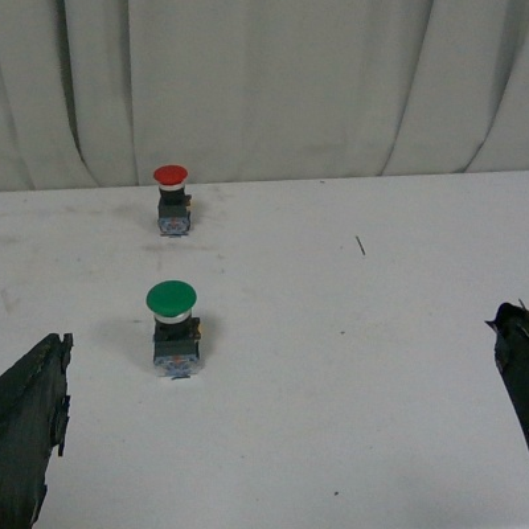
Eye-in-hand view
**Question:** Tell me the width of the round cap at pixel (169,298) in the real world. No need to be exact.
**Answer:** Around 36 mm across.

**Question:** So how far away from us is the round cap at pixel (169,298) in this picture? No need to be exact.
**Answer:** Estimated at 400 mm.

